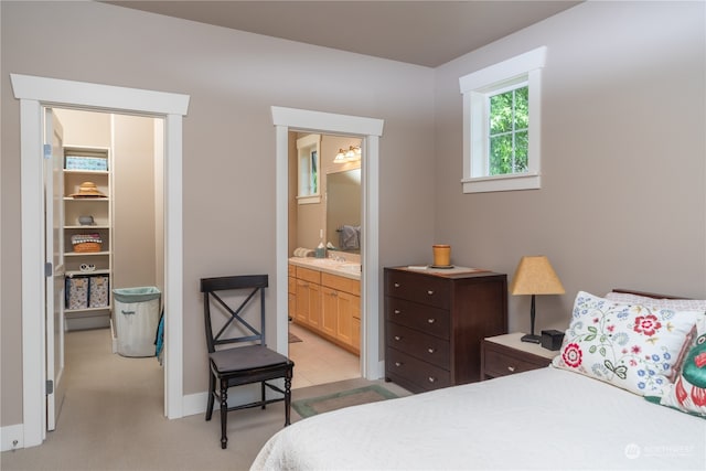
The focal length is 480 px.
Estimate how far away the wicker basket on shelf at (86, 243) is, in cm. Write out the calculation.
Opposite edges: (71, 244), (102, 242)
Actual size ≈ 36.1 cm
Size in pixels = sqrt((102 - 71)^2 + (244 - 242)^2) = 31 px
Depth = focal length * actual size / size in pixels = 480 * 36.1 / 31 = 559.0 cm
